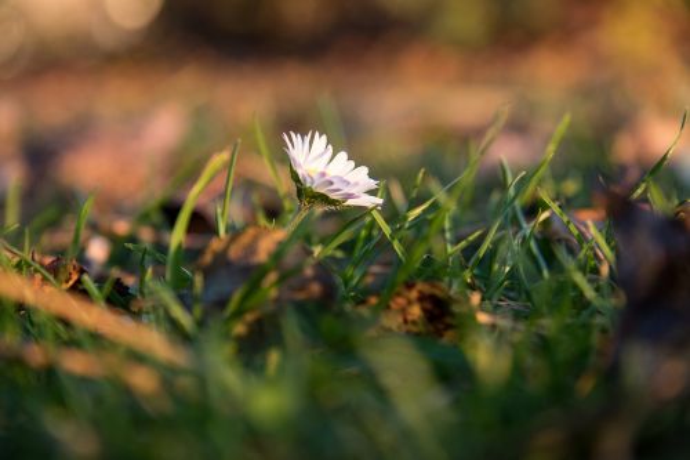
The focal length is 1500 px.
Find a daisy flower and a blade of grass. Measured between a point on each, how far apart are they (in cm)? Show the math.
Daisy flower: pixel (327, 174), depth ≈ 29.9 cm
Blade of grass: pixel (186, 216), depth ≈ 29.1 cm
Gap across the image ≈ 2.8 cm
Depth gap = 29.9 - 29.1 = 0.8 cm
Total distance = √(gap across the image² + depth gap²) = √(2.8² + 0.8²) = 2.9 cm
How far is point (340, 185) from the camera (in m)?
0.30
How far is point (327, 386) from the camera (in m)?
0.24
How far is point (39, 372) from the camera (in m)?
0.26
